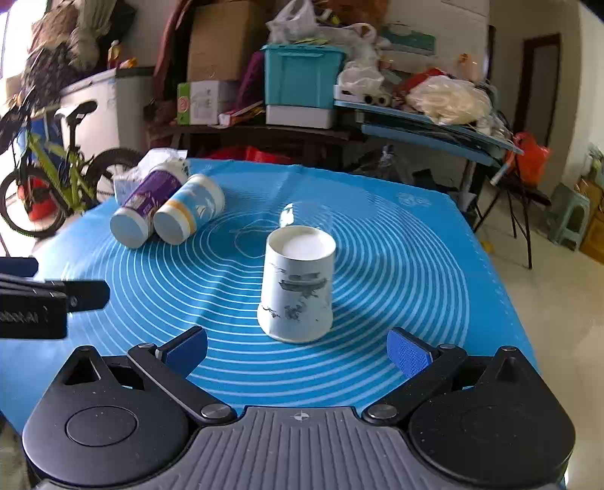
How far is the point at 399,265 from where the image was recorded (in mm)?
328

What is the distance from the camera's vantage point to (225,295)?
10.41 inches

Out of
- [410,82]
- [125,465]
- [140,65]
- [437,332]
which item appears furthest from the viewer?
[140,65]

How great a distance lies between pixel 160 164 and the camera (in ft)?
1.19

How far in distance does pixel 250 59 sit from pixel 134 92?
0.64m

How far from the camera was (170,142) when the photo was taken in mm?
1215

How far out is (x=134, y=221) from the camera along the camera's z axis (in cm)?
28.9

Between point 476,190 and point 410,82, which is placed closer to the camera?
point 410,82

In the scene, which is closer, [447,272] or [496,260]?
[447,272]

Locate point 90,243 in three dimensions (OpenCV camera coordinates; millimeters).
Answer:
(-299, -32, 319)

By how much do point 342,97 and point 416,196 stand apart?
0.60 m

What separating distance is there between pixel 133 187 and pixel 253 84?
892 millimetres

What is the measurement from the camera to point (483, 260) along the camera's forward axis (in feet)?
1.16

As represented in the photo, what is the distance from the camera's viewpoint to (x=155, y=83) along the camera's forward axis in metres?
1.05

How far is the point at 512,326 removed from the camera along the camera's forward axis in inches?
9.71

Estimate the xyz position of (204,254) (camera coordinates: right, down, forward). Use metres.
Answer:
(-0.113, -0.013, 0.316)

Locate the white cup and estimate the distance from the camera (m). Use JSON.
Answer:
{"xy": [296, 283], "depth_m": 0.200}

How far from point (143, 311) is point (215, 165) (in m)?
0.47

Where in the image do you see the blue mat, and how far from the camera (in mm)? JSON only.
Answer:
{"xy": [396, 264], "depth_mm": 330}
